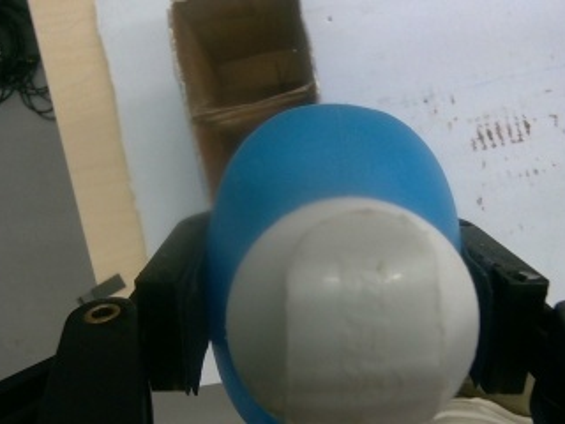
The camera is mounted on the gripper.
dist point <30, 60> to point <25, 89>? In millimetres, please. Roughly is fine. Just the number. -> 84
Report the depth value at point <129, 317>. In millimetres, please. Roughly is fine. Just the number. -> 70
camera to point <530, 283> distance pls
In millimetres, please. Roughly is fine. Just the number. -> 74
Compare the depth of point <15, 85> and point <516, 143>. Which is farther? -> point <15, 85>
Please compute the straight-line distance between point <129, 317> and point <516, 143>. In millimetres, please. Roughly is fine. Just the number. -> 505
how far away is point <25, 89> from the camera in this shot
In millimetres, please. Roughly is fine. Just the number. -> 1147
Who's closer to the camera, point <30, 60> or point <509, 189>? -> point <509, 189>
